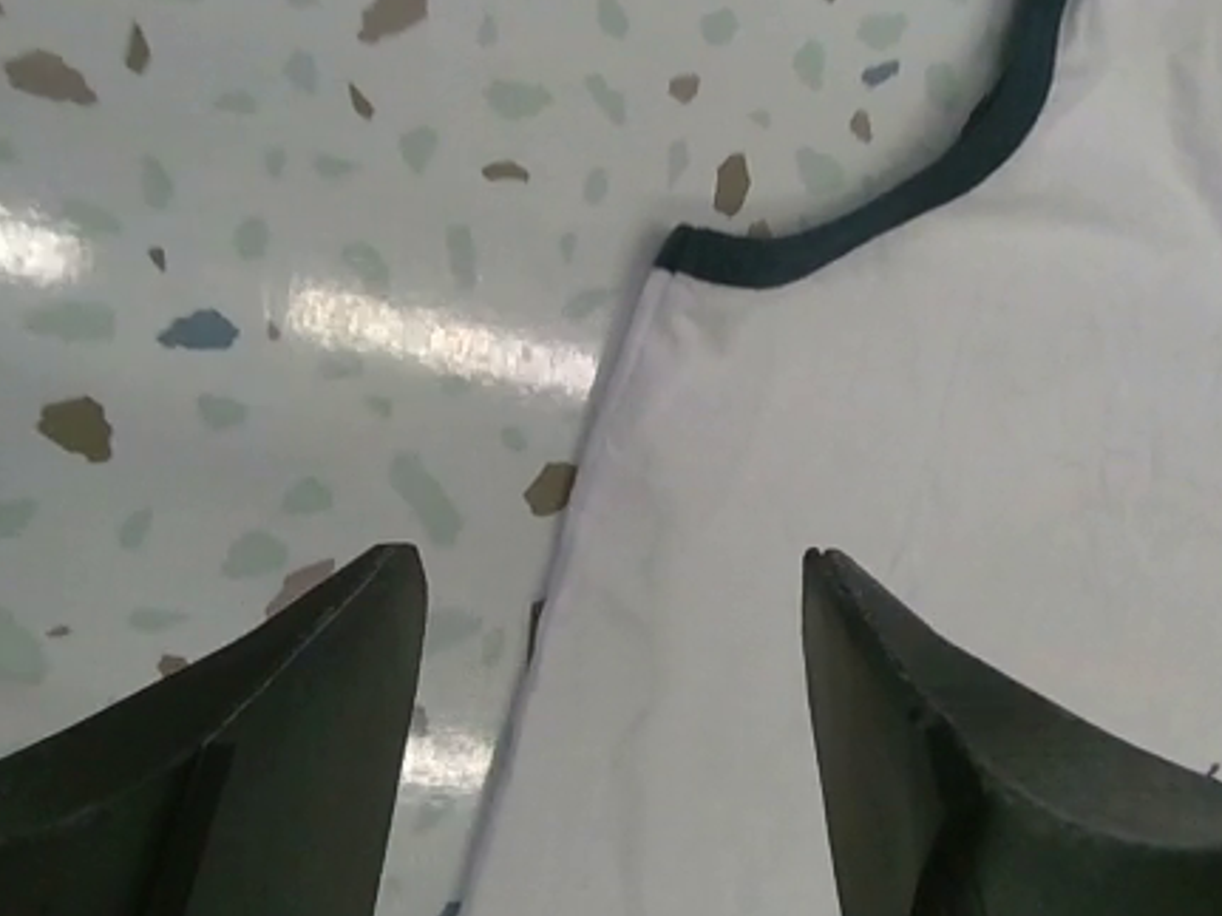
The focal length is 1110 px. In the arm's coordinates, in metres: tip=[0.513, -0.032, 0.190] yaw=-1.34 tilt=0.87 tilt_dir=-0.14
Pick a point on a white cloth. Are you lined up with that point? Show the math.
White cloth: pixel (1090, 389)
Spot straight below the gripper: (383, 437)
Gap right in the picture ≈ 0.267 m
Gap up in the picture ≈ 0.007 m
Picture right, in the arm's axes = (cos(yaw), sin(yaw)) = (cos(-1.34), sin(-1.34)) = (0.229, -0.973)
Picture up, in the arm's axes = (-sin(yaw), cos(yaw)) = (0.973, 0.229)
Move = gap right × picture right + gap up × picture up = 0.267 × (0.229, -0.973) + 0.007 × (0.973, 0.229) = (0.068, -0.258) m
Goal = tip + move = (0.513, -0.032) + (0.068, -0.258) = (0.581, -0.290) m
Length of the move = √(0.068² + (-0.258)²) = 0.267 m
Lined up (within 0.02 m)? 0.267 ≥ 0.02, so no
